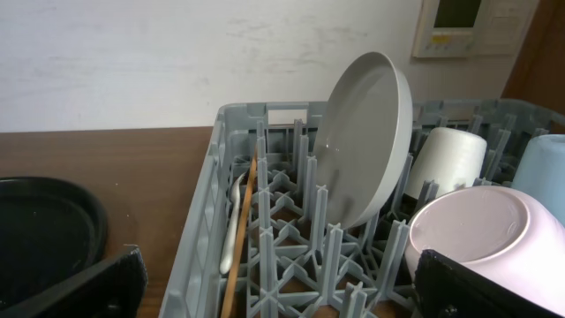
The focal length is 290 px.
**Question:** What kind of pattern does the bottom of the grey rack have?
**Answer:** An open lattice with gaps

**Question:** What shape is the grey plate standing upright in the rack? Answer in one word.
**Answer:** Round

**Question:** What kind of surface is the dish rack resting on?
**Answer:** A brown wooden surface

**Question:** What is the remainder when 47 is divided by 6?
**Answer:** The remainder is 5.

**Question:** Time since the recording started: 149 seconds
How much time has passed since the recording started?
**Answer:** 149 seconds have passed since the recording started.

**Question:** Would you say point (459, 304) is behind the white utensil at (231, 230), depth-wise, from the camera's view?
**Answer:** nope

